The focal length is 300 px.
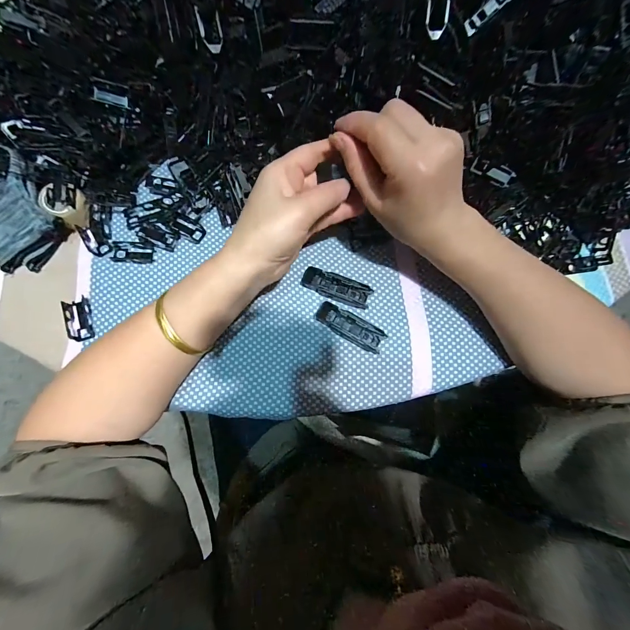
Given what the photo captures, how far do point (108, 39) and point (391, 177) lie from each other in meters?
0.298

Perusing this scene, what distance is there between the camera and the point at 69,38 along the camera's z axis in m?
0.267

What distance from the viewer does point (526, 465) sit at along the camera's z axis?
0.790 feet

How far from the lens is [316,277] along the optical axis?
294mm

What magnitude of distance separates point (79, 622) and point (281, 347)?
0.649 ft

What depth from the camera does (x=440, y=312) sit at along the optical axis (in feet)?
0.949

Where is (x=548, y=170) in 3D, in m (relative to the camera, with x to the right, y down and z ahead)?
(0.221, -0.137, 0.281)

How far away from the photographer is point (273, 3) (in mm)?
271

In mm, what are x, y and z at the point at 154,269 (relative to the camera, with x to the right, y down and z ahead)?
(-160, -45, 296)

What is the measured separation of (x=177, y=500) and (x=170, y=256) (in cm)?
21.7

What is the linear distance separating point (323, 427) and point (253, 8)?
1.594 feet

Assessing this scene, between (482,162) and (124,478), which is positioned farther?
(482,162)

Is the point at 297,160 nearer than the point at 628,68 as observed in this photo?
Yes

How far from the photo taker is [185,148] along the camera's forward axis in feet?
0.960

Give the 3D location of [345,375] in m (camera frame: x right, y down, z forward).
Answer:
(0.028, 0.056, 0.275)

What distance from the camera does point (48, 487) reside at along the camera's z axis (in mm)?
188

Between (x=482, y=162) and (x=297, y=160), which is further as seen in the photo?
(x=482, y=162)

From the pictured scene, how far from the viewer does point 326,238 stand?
0.306m

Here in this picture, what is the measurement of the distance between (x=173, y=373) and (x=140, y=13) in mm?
326

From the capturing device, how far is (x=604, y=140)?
0.958ft

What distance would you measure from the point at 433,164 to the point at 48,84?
0.348 metres
